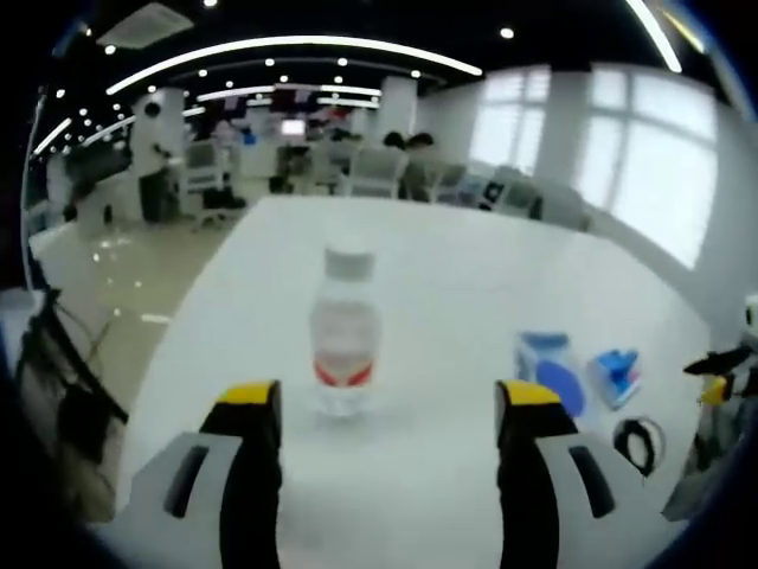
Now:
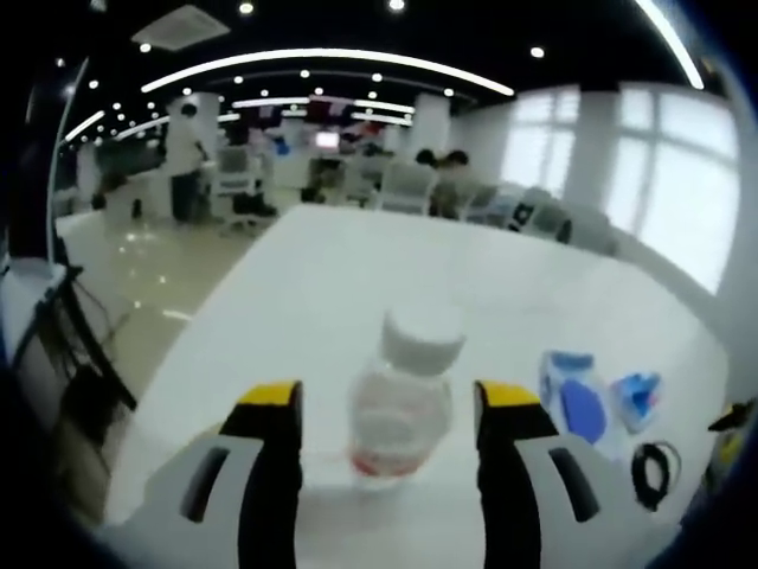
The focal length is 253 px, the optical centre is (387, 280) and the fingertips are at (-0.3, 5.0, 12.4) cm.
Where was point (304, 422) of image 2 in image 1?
[283, 420]
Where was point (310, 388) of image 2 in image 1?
[289, 383]
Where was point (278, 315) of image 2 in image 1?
[254, 312]
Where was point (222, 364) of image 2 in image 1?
[203, 365]
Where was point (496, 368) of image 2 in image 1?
[471, 350]
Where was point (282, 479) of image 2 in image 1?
[261, 476]
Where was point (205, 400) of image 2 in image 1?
[191, 402]
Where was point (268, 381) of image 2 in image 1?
[245, 380]
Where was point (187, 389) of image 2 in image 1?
[173, 394]
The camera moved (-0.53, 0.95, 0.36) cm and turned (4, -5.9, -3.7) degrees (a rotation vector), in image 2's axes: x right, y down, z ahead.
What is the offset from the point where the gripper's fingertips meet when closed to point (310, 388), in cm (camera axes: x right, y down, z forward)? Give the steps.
Same point in image 1: (289, 383)
Lens distortion: too large to triangulate
Depth by eye: about 24.3 cm
Right of the camera: about -8.2 cm
Down from the camera: about 11.5 cm
From the fingertips = (right, down, depth) - fingertips = (-8.2, 11.5, 24.3) - (-0.3, 5.0, 12.4) = (-7.9, 6.5, 11.9) cm
Would closing now pinch that exact spot? no
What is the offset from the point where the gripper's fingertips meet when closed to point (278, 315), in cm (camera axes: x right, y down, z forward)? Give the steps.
Same point in image 1: (254, 312)
Lens distortion: small
Corrected for the turn = (254, 312) rotated by (-4, 5.9, 3.7) degrees = (282, 321)
Shift in y = 321 - 315 = 6 px, too small to triangulate
Depth by eye: about 33.7 cm
Right of the camera: about -15.6 cm
Down from the camera: about 5.1 cm
From the fingertips = (right, down, depth) - fingertips = (-15.6, 5.1, 33.7) - (-0.3, 5.0, 12.4) = (-15.3, 0.1, 21.3) cm
Would closing now pinch that exact spot? no
